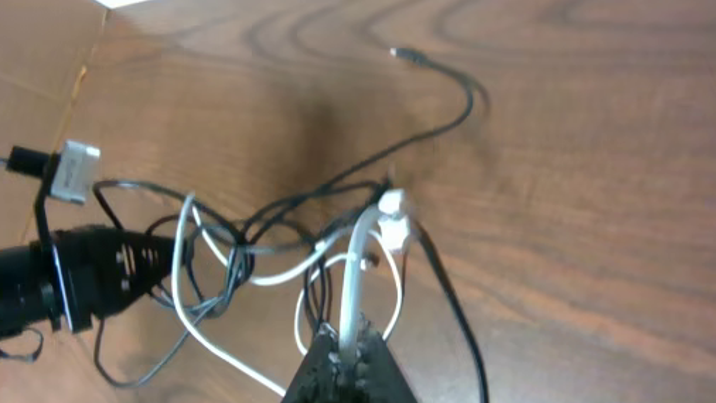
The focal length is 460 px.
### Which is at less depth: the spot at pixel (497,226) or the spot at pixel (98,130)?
The spot at pixel (497,226).

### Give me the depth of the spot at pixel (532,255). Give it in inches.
Approximately 13.4 in.

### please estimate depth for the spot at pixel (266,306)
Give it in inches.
Approximately 18.6 in.

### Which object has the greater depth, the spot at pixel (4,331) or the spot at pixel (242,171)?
The spot at pixel (242,171).

